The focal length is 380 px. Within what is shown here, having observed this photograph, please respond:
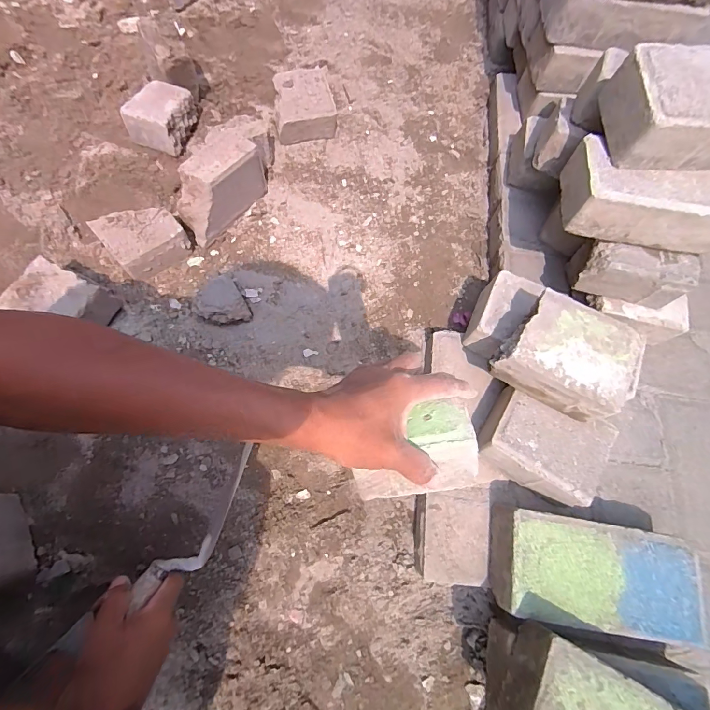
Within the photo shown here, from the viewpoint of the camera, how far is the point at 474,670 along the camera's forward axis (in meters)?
0.461

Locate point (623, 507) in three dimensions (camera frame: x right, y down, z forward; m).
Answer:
(0.338, 0.192, 0.479)

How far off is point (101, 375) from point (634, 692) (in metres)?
0.486

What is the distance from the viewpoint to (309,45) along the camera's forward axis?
804mm

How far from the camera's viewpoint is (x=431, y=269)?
0.658 meters

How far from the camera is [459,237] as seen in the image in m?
0.681

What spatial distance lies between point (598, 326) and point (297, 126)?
23.41 inches

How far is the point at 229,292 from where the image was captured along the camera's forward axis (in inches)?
21.59

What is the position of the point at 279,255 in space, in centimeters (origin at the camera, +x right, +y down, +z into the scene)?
(-12.7, -16.8, 64.6)

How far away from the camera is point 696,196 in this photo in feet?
1.341

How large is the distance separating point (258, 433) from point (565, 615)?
364 mm

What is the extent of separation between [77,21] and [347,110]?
1.837 ft

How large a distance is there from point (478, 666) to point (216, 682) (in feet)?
1.024

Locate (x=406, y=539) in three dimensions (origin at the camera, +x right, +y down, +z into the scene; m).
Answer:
(0.068, 0.243, 0.502)

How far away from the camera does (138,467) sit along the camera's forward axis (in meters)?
0.518

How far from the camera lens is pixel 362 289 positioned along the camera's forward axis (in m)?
0.631

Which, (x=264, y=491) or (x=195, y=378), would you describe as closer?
(x=195, y=378)

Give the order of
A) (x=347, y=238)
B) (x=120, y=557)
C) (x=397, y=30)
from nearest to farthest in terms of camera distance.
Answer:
(x=120, y=557), (x=347, y=238), (x=397, y=30)

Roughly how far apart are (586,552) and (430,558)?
6.51 inches

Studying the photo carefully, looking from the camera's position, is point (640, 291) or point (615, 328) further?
point (640, 291)

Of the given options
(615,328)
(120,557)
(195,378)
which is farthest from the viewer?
(120,557)

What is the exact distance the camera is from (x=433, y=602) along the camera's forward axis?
0.479m
